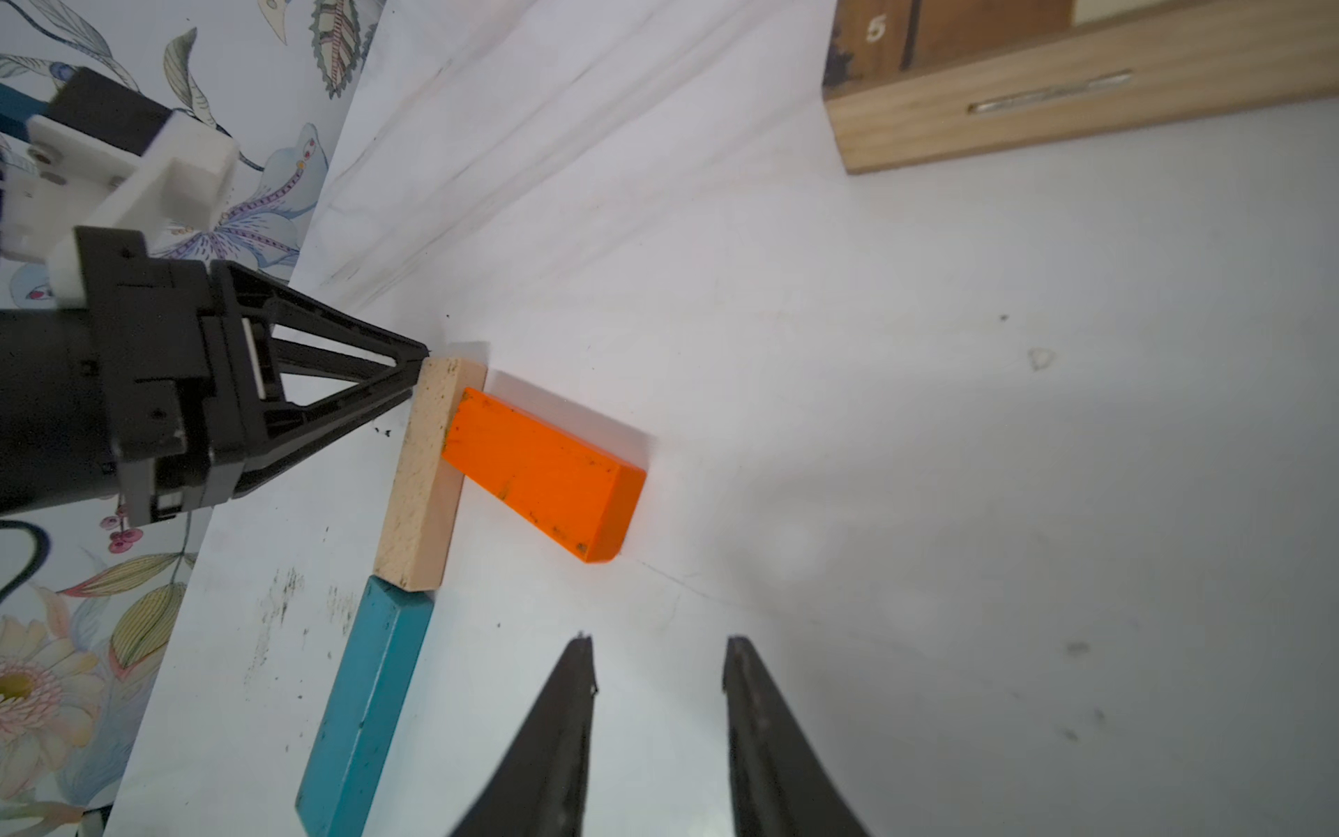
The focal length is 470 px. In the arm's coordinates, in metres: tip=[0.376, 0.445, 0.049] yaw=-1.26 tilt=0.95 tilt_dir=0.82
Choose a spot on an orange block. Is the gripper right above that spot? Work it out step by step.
Orange block: at (540, 473)
Where the gripper would land: (725, 648)
Error right in the image ≈ -0.052 m
Error up in the image ≈ 0.044 m
Image right, in the arm's axes = (cos(yaw), sin(yaw)) = (cos(-1.26), sin(-1.26)) = (0.306, -0.952)
Image up, in the arm's axes = (-sin(yaw), cos(yaw)) = (0.952, 0.306)
Move = error right * image right + error up * image up = -0.052 * (0.306, -0.952) + 0.044 * (0.952, 0.306) = (0.026, 0.063) m
Goal = tip + move = (0.376, 0.445) + (0.026, 0.063) = (0.402, 0.508) m
Length of the move = sqrt(0.026^2 + 0.063^2) = 0.068 m
Lined up (within 0.02 m)? 0.068 >= 0.02, so no
